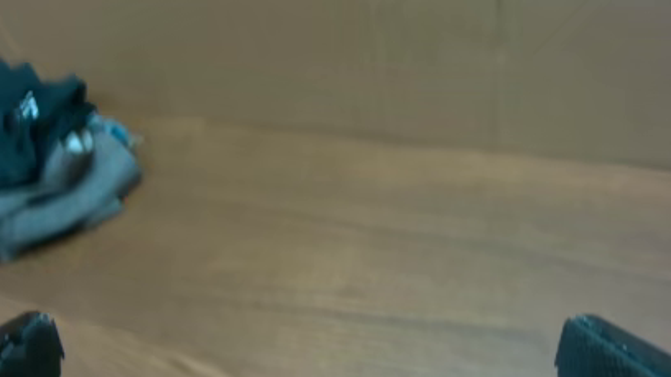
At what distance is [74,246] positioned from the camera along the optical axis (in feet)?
2.20

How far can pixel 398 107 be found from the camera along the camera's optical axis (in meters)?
0.70

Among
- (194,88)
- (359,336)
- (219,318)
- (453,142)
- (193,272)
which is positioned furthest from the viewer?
(194,88)

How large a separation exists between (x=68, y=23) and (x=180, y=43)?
213 mm

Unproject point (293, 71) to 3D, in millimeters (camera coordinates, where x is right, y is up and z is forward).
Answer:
(-58, 160, 720)

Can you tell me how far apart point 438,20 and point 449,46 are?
0.04 metres

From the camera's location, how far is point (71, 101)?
68.2 centimetres

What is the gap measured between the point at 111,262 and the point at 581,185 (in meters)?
0.56

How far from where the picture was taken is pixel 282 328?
21.33 inches

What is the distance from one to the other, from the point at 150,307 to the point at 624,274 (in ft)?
1.59

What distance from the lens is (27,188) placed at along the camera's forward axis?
2.091ft

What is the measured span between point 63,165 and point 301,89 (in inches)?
12.86

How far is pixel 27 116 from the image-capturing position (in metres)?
0.65

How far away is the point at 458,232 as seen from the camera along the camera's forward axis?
602 millimetres

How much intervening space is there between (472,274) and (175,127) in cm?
52.4

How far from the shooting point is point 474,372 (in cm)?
48.2

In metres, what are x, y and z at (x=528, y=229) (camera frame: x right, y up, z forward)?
(0.208, -0.043, 0.593)

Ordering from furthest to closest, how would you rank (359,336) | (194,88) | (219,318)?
(194,88)
(219,318)
(359,336)

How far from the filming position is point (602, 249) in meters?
0.56

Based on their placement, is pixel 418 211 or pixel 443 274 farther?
pixel 418 211

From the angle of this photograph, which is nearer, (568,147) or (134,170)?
(568,147)

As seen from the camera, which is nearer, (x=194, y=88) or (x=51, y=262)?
(x=51, y=262)

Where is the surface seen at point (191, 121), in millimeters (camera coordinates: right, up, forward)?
(-234, 110, 851)
